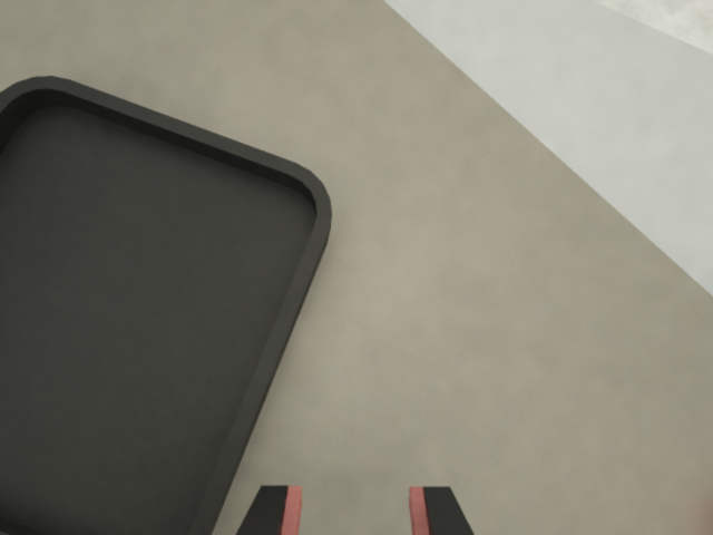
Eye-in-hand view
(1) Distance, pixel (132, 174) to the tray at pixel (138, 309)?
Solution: Around 1.9 inches, point to point.
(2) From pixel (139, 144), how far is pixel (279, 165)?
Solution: Best guess: 2.0 inches.
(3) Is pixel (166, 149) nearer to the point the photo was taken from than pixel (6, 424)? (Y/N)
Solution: N
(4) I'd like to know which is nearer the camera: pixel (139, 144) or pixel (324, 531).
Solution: Pixel (324, 531), I think.
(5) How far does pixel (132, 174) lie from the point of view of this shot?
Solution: Estimated at 7.2 inches.
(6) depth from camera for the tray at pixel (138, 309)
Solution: 6.7 inches or so.
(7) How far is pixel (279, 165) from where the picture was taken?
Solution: The depth is 7.0 inches.
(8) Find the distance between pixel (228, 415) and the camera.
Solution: Pixel (228, 415) sits about 6.4 inches away.
